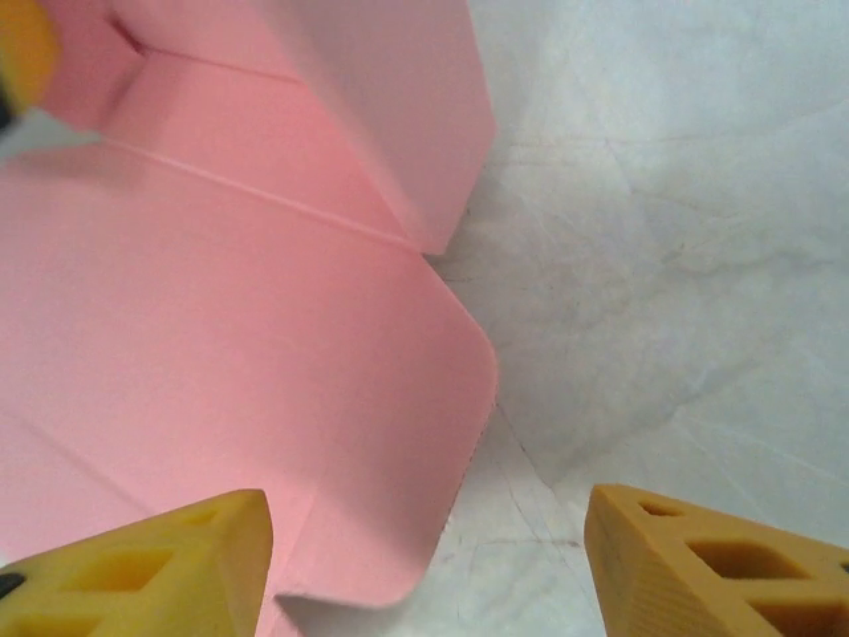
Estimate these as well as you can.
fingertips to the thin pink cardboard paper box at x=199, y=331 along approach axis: 0.08 m
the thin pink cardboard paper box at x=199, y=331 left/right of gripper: left
